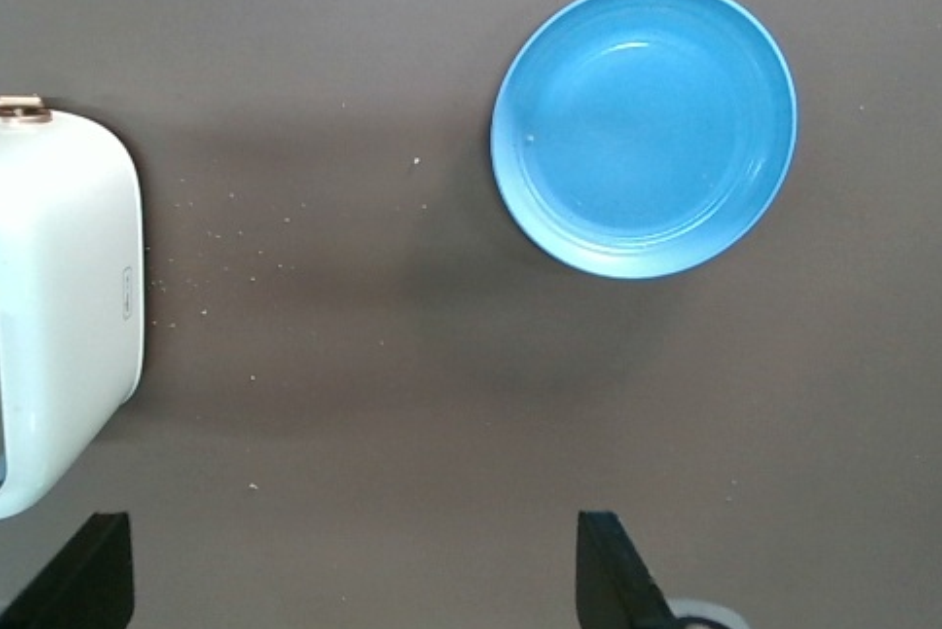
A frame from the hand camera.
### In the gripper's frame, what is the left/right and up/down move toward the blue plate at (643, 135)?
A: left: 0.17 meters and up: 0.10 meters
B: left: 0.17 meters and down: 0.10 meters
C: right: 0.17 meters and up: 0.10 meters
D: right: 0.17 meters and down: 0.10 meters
C

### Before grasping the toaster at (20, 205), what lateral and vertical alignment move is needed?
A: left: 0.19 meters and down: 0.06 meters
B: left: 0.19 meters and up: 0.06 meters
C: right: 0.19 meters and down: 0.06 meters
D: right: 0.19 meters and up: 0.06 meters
B

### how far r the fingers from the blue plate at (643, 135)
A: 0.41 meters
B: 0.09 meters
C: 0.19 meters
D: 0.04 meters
A

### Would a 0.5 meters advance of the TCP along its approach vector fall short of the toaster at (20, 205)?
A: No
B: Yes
A

